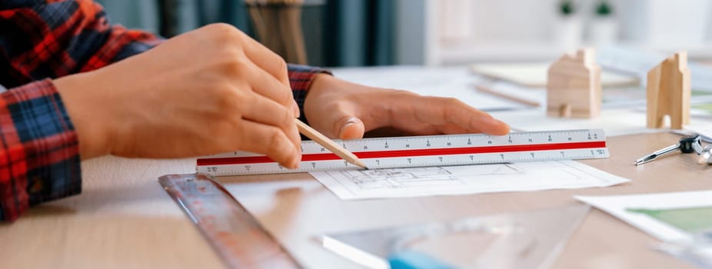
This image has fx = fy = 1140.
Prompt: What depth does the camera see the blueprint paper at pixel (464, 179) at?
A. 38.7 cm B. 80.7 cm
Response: B. 80.7 cm

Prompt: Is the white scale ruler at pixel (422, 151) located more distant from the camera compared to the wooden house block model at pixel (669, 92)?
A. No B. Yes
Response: A. No

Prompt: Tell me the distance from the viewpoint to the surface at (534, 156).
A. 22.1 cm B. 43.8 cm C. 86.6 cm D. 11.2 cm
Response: C. 86.6 cm

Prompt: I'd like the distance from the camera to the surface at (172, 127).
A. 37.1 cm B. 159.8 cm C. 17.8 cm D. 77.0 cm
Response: D. 77.0 cm

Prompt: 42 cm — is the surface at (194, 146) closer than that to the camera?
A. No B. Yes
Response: A. No

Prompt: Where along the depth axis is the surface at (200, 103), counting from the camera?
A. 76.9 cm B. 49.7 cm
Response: A. 76.9 cm

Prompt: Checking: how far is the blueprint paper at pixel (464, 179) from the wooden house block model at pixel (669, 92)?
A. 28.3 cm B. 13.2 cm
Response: A. 28.3 cm

